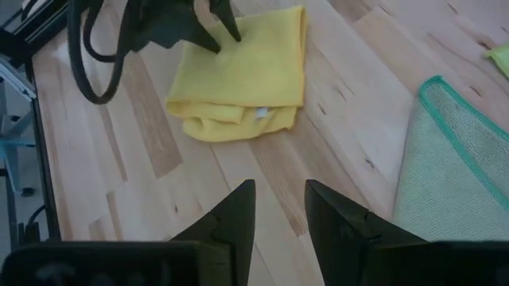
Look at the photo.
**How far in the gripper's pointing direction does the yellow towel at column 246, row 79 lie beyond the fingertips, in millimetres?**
229 millimetres

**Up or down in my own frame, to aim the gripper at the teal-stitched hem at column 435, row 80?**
up

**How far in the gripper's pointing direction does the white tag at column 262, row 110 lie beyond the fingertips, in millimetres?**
204 millimetres

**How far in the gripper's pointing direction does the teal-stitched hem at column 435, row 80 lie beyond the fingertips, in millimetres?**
165 millimetres

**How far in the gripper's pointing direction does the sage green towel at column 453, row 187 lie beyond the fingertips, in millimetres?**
106 millimetres

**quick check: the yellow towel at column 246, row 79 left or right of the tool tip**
left

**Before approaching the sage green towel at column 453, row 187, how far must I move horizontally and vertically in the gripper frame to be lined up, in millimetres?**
167 millimetres to the right / 61 millimetres down

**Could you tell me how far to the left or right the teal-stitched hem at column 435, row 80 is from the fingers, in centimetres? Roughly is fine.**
17 centimetres to the right

